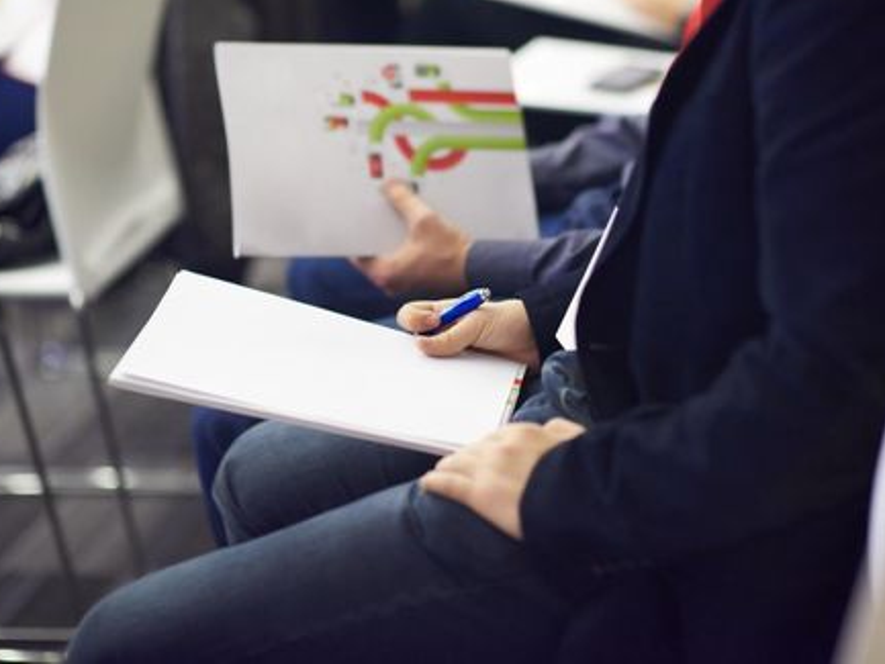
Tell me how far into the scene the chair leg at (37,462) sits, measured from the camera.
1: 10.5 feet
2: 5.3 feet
2
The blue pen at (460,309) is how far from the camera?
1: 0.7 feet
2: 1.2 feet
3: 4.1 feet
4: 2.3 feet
3
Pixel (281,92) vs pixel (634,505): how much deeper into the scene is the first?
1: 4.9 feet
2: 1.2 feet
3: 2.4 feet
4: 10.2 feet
2
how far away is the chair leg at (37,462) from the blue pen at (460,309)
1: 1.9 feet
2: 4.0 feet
1
